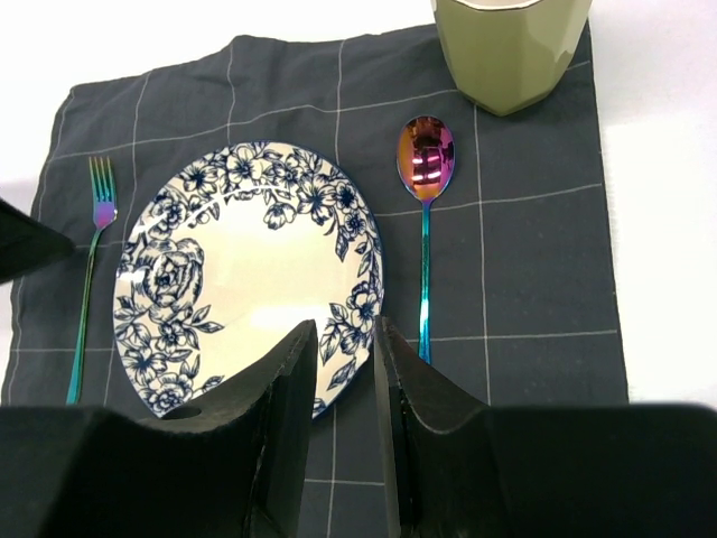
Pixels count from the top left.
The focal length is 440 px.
Work out how far the surface at (586,266) is from the camera's viewpoint. -> approx. 0.26 meters
The surface at (271,18) is how far from the camera? -> approx. 0.37 meters
Say the depth of the surface at (669,334). -> approx. 0.24 meters
